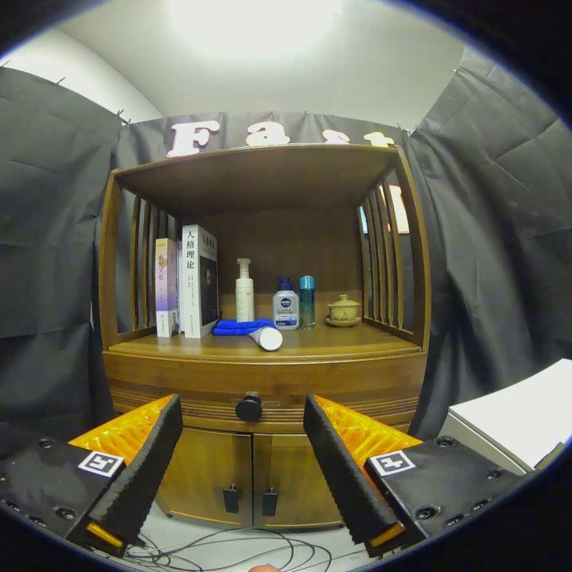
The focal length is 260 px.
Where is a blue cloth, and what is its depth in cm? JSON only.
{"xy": [241, 326], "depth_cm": 55.5}
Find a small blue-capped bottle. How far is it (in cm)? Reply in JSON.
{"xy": [285, 304], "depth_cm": 59.3}
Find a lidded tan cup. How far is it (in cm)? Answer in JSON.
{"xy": [344, 310], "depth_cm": 57.9}
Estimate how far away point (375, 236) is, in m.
0.537
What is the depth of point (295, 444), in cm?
34.7
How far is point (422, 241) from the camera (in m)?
0.330
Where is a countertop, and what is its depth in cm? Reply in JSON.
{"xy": [353, 342], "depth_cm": 43.5}
